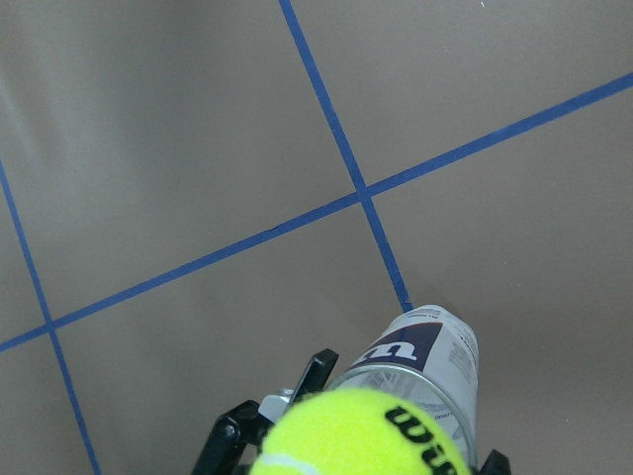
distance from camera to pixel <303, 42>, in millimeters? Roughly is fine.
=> 427 mm
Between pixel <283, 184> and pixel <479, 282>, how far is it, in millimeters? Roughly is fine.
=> 199 mm
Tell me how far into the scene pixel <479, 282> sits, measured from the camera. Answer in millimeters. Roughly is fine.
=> 388 mm
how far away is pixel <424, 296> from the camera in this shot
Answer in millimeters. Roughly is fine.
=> 402 mm
